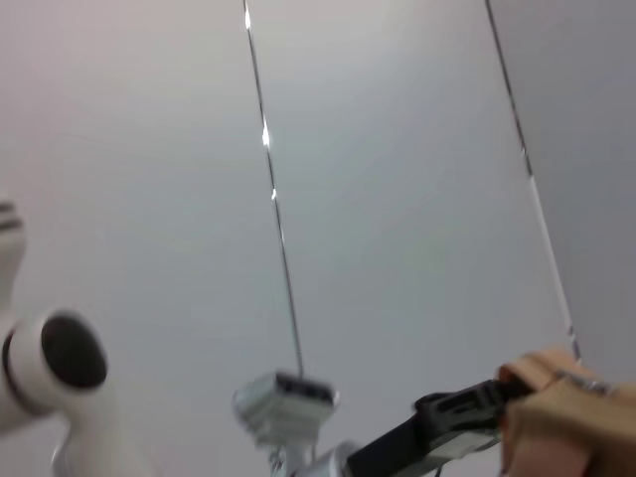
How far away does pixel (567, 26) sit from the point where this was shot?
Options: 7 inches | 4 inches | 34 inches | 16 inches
34 inches
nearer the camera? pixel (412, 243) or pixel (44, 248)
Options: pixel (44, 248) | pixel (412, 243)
pixel (44, 248)
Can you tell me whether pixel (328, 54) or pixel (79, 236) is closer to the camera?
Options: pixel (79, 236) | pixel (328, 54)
pixel (79, 236)
